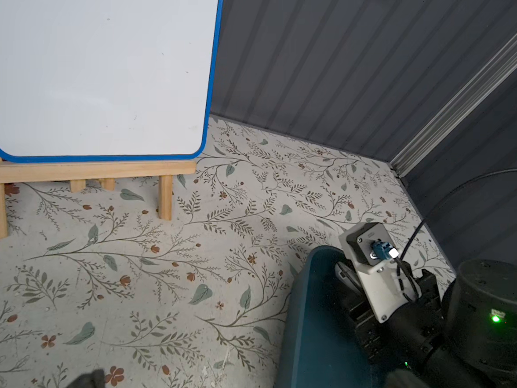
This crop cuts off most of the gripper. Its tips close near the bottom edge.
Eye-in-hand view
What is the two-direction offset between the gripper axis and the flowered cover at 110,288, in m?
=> 0.142 m to the left; 0.122 m down
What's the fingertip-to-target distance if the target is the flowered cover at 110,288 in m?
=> 0.270 m
